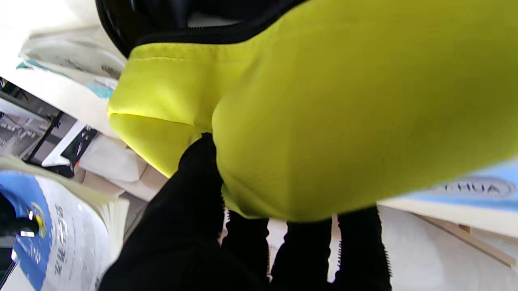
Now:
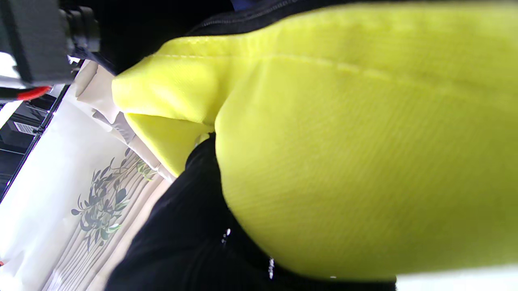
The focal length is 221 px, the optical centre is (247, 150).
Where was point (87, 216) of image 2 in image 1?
out of view
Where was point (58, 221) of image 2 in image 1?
out of view
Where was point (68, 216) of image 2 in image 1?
out of view
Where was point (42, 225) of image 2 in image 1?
out of view
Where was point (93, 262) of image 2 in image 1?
out of view
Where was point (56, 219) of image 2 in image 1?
out of view
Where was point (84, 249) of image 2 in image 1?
out of view
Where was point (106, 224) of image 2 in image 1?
out of view
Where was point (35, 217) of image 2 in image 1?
out of view
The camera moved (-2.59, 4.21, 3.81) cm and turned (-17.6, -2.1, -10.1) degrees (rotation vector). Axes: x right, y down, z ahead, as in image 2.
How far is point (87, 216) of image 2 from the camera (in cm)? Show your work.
Match in image 1: out of view, so can't triangulate
Depth: about 74.7 cm
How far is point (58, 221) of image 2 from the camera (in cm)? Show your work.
Match in image 1: out of view, so can't triangulate
Depth: about 77.3 cm
